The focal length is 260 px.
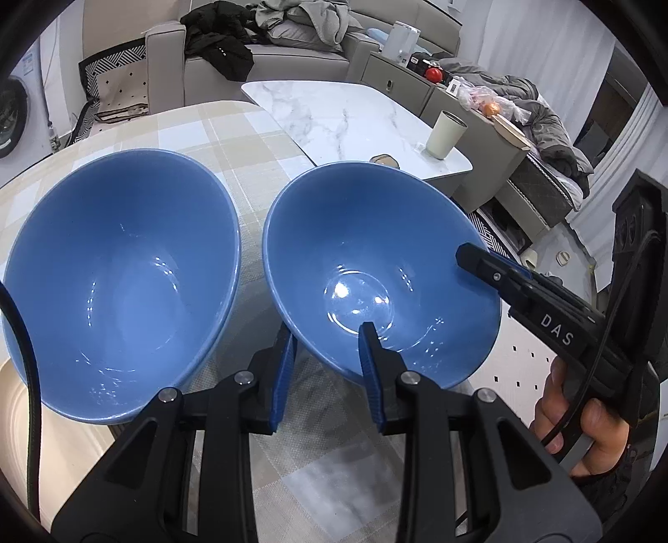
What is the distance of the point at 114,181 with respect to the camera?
0.499 feet

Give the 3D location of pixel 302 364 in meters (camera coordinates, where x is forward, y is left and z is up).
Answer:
(0.212, 0.020, -0.086)

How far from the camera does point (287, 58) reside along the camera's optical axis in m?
1.189

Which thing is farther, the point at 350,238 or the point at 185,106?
the point at 185,106

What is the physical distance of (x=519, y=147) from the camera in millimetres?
876

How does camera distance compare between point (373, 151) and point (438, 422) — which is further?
point (373, 151)

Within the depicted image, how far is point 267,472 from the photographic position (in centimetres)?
15.2

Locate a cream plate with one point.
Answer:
[16, 396]

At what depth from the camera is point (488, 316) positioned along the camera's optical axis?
0.520 feet

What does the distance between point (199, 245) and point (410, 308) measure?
0.180m

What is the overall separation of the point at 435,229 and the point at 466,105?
124.1 centimetres

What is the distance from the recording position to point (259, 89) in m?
0.701

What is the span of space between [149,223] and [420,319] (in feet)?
0.818

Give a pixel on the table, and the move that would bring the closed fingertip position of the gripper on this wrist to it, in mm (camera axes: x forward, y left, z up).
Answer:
(217,129), offset (230, 182, 264)

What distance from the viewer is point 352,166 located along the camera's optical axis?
7.90 inches

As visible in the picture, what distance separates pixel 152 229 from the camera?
18.6 centimetres

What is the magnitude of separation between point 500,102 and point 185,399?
166.3 cm

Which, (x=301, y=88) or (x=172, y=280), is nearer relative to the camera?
(x=172, y=280)

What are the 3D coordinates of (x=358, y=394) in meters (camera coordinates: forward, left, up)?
(0.209, -0.029, -0.115)
